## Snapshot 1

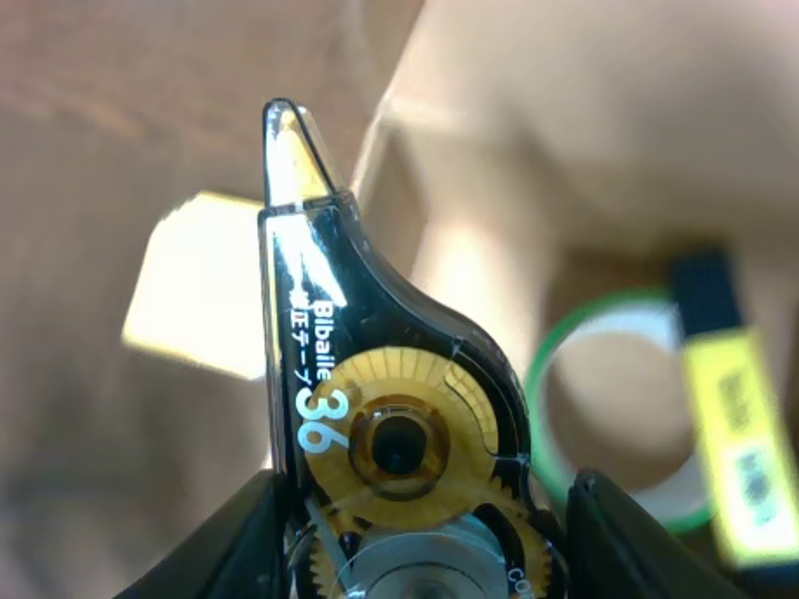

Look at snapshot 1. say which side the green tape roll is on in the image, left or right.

right

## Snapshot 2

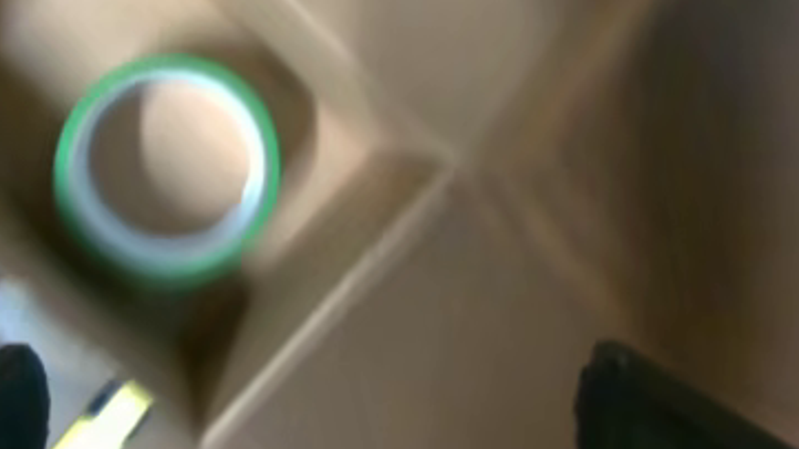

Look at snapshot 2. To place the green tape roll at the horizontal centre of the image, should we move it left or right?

right

